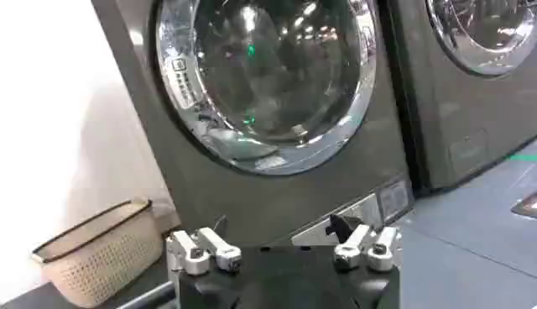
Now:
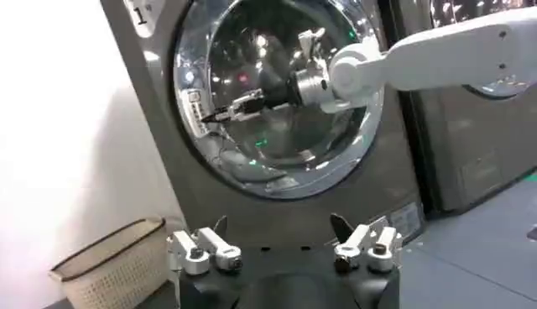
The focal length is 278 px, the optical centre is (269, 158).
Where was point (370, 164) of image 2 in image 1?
[359, 144]
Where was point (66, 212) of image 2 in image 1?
[47, 194]
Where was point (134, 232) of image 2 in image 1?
[120, 213]
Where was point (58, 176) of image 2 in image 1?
[37, 157]
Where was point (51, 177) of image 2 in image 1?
[29, 158]
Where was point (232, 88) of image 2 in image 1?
[219, 62]
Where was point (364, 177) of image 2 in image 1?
[355, 154]
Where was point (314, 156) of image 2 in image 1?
[306, 131]
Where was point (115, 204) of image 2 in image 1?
[99, 186]
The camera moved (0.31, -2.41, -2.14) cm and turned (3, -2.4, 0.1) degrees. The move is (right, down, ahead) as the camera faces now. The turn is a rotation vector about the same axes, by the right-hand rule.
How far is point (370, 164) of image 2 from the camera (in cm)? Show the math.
Match in image 1: (359, 144)
Lens distortion: small
Corrected for the turn = (359, 144) rotated by (-3, 2.4, -0.1) degrees = (372, 158)
Disparity in y = 158 - 164 = -6 px, too small to triangulate
Depth ~ 79.6 cm
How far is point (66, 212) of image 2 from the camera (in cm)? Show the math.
Match in image 1: (47, 194)
Lens distortion: small
Corrected for the turn = (47, 194) rotated by (-3, 2.4, -0.1) degrees = (64, 208)
Disparity in y = 208 - 212 = -4 px, too small to triangulate
Depth ~ 142.1 cm
